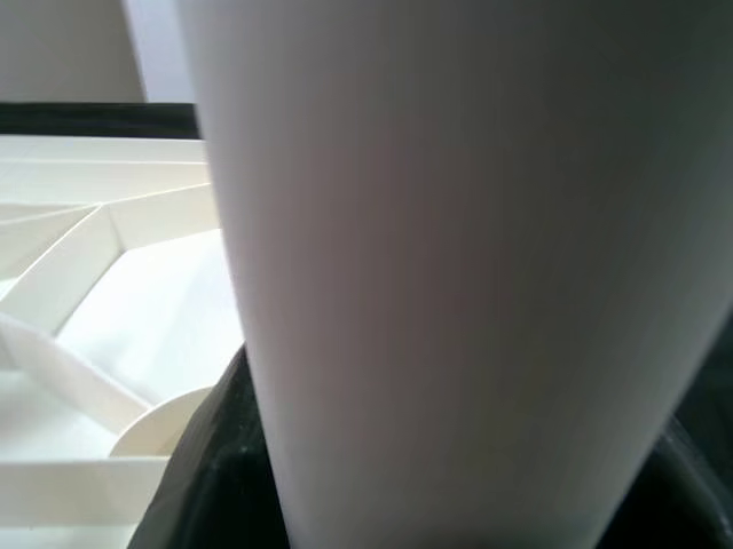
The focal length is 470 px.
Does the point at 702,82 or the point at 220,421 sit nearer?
the point at 702,82

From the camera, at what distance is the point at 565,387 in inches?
2.00

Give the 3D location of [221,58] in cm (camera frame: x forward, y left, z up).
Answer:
(4.2, 1.3, 1.9)

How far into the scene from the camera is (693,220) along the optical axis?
0.140 feet

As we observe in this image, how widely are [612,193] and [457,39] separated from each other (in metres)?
0.019

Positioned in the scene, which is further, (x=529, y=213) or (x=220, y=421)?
(x=220, y=421)

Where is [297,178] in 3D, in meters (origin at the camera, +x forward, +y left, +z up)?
(0.043, 0.006, 0.008)

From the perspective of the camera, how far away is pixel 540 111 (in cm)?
3.8

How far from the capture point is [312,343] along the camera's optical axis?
51 mm

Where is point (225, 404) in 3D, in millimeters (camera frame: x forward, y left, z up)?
(64, 20, -19)

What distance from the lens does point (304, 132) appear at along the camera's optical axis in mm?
41

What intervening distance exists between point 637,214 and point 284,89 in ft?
0.111

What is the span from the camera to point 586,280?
45 mm

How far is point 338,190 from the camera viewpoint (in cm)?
4.2

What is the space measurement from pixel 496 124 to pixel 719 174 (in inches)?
0.83

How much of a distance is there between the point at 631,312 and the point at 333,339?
0.102 feet

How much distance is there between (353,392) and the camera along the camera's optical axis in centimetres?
5.3

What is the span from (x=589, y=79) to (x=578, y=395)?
0.033 m

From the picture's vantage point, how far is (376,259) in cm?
4.4
